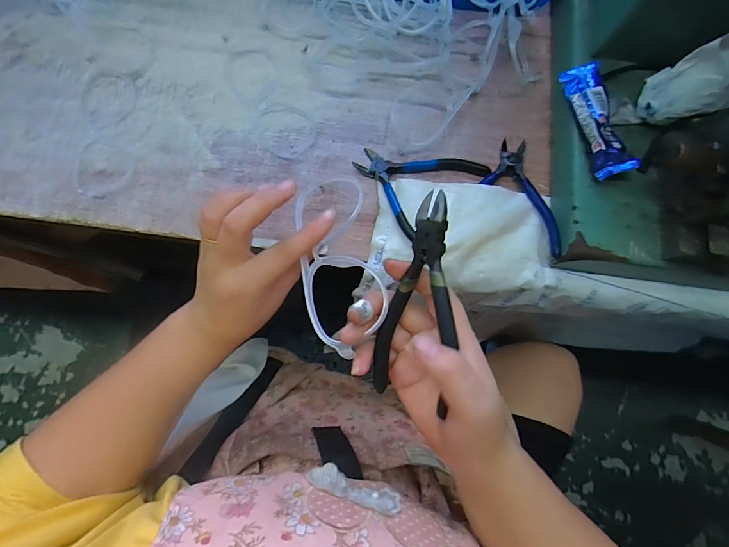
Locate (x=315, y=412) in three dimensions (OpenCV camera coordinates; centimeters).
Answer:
(-5.8, 16.6, 44.9)

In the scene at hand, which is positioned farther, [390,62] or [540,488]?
[390,62]

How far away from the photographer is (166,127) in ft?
1.209

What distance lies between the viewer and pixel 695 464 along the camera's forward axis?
1.038 metres

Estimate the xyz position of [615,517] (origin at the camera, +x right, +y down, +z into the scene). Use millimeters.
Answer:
(672, 653, 1008)

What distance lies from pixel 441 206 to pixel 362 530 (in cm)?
20.1

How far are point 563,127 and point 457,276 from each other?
0.175 metres

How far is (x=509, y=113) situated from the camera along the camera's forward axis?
38.6 centimetres

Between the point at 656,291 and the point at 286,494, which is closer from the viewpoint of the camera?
the point at 286,494

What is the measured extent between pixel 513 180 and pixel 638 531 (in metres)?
1.161

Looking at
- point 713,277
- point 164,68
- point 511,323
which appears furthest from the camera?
point 511,323

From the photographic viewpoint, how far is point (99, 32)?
0.376m

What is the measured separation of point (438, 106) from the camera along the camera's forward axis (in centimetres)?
38.1

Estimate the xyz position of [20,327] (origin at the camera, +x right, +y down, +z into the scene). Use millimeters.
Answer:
(-936, 147, 1026)

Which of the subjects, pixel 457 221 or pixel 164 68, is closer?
pixel 457 221

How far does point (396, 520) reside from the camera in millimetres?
250

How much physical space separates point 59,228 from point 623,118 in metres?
0.672

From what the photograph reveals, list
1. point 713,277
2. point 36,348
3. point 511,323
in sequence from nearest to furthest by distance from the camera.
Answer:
point 713,277 → point 511,323 → point 36,348

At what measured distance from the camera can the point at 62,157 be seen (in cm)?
35.6

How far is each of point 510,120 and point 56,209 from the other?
442 mm

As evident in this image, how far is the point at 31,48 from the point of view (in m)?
0.382

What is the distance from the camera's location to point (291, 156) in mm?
366

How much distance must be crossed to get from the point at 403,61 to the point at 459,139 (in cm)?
10.3
